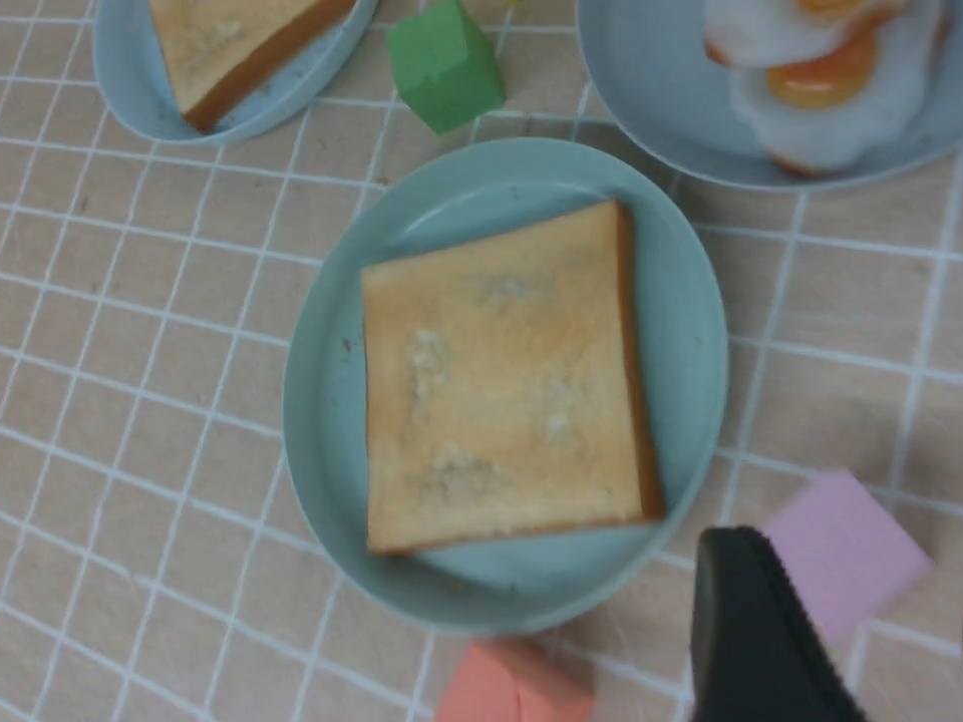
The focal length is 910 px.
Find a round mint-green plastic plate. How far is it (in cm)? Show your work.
Position in the image: (491, 588)
Opposite edges: (404, 615), (608, 155)
Size in the image = sqrt((608 - 404)**2 + (615 - 155)**2) = 503 px
Physical size ~ 19.1 cm
Depth = focal length * physical size / size in the image = 910 * 19.1 / 503 = 34.6 cm
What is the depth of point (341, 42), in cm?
42.9
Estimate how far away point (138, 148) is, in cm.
50.7
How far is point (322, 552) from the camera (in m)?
0.38
